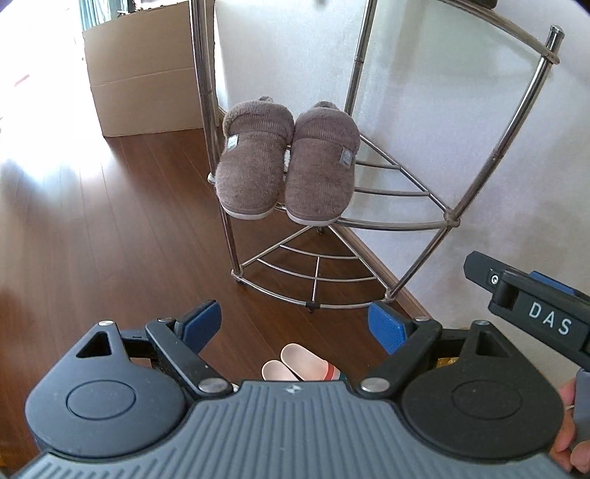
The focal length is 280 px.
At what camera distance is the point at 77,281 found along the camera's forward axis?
0.80 m

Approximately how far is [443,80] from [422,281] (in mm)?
527

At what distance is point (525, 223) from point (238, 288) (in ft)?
2.56

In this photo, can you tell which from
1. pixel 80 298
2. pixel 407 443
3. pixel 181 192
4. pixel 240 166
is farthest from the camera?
pixel 181 192

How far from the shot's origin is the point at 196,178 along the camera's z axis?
1102 millimetres

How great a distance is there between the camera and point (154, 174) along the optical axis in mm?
1106

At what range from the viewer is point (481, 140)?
0.38m

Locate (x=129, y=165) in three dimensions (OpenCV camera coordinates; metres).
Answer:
(-0.811, -0.369, 1.135)

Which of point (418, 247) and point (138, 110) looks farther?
point (138, 110)

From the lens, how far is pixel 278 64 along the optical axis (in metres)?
0.74

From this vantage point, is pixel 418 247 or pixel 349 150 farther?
pixel 418 247

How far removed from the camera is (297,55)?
653mm

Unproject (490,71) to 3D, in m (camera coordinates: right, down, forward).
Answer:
(0.305, -0.269, 0.292)

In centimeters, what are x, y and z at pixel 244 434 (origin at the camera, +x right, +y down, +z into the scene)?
(-1.0, 3.8, 4.5)

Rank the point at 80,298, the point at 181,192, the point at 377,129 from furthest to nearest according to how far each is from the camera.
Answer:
the point at 181,192 > the point at 80,298 > the point at 377,129

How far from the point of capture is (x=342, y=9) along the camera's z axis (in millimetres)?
449

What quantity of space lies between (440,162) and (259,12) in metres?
0.73

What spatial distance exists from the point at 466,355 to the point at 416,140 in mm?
536

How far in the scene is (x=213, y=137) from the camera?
16.04 inches

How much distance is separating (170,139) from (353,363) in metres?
1.30

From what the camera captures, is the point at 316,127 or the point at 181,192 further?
the point at 181,192

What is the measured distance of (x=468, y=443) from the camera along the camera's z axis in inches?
1.40

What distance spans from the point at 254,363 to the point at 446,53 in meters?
0.86
